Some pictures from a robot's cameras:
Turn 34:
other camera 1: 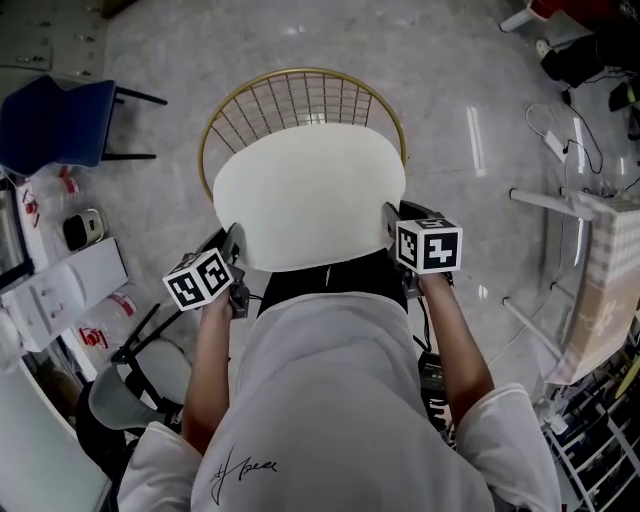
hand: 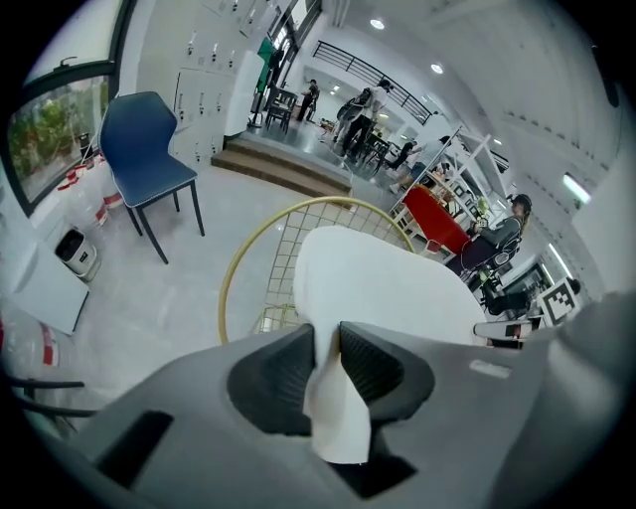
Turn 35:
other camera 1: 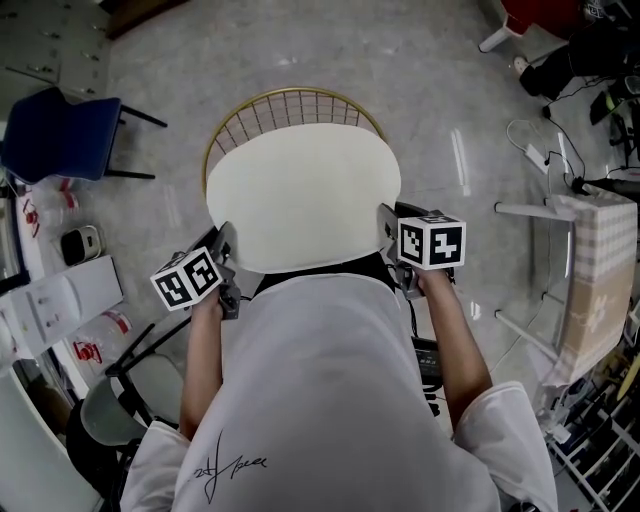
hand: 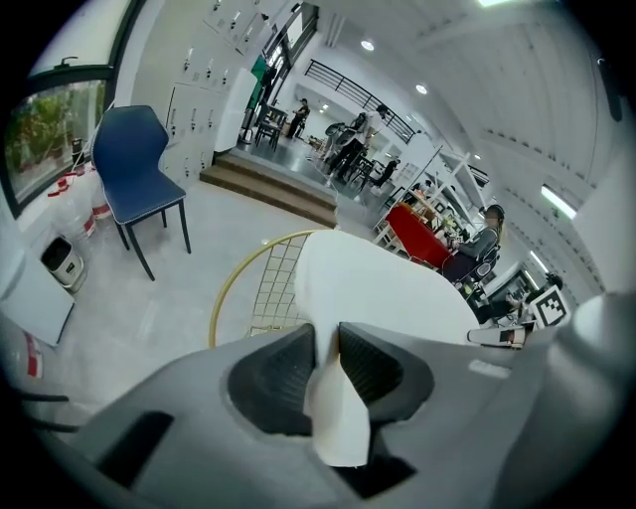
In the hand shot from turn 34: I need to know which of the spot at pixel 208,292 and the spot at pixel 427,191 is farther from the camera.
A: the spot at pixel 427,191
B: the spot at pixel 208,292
A: the spot at pixel 427,191
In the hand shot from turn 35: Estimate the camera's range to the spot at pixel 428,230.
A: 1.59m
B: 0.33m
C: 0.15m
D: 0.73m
A: 1.59m
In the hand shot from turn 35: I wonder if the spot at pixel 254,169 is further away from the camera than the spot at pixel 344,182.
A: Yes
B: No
B: No
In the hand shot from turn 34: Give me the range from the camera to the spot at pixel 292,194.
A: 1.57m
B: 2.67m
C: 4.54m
A: 1.57m
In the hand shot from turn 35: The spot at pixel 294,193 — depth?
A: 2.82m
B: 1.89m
B: 1.89m
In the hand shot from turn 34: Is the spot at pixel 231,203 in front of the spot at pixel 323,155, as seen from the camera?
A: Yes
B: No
A: Yes
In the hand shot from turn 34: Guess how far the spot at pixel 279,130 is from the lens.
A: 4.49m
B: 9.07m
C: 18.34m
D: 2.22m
D: 2.22m
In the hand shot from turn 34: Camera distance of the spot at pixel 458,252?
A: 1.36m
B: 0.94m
A: 1.36m
